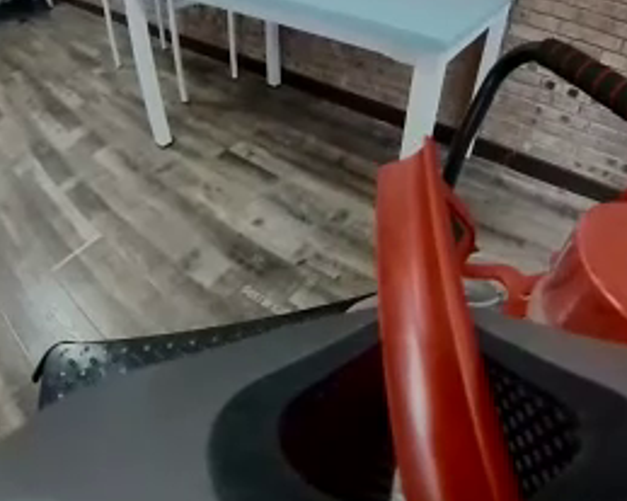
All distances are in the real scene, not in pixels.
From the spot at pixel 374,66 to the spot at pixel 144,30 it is 0.94m.
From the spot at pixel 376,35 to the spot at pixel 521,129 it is 0.97m.
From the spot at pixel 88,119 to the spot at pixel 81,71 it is 0.64m.
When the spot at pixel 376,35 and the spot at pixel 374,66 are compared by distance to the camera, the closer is the spot at pixel 376,35.
